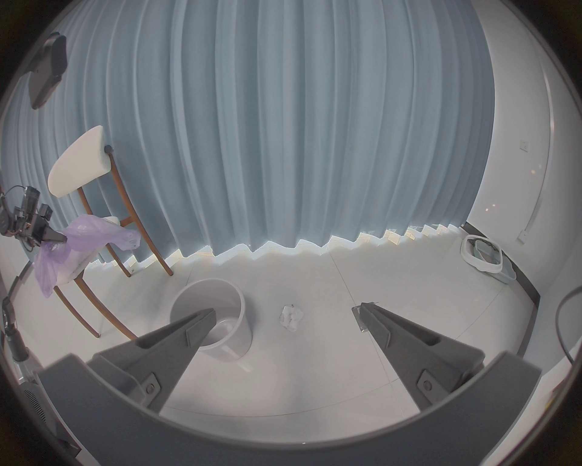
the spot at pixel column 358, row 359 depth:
43 centimetres
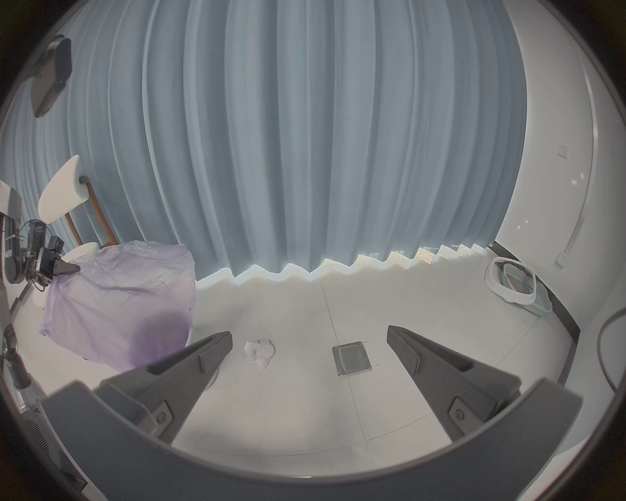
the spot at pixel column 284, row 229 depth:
76 centimetres
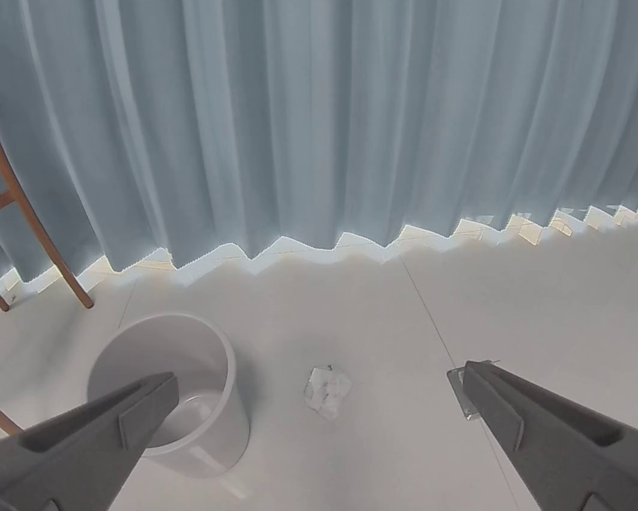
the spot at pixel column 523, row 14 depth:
51 centimetres
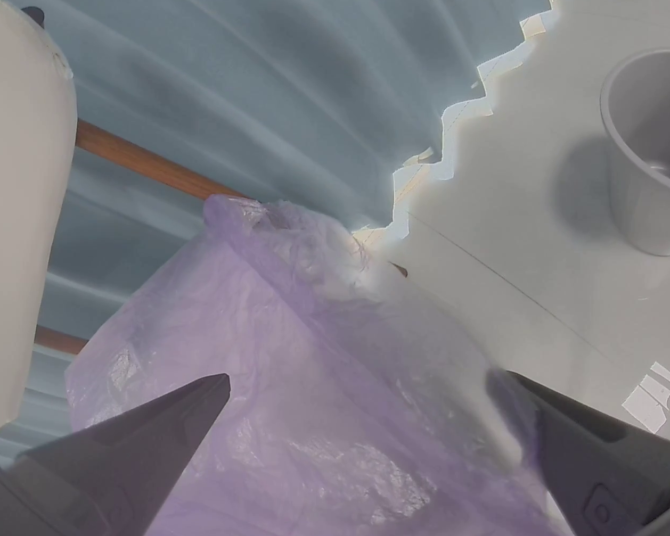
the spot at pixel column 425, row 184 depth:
65 centimetres
